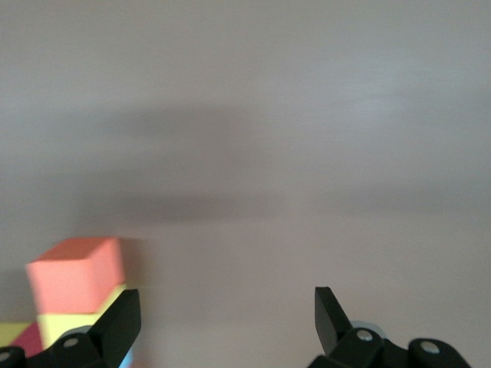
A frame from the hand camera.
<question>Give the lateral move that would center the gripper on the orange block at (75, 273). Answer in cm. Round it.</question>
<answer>Maybe 17 cm left.</answer>
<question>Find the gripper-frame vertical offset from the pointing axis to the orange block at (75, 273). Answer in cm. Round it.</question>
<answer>Shift 5 cm down.</answer>
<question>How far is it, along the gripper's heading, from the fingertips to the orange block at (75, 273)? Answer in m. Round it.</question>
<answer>The orange block at (75, 273) is 0.14 m ahead.</answer>
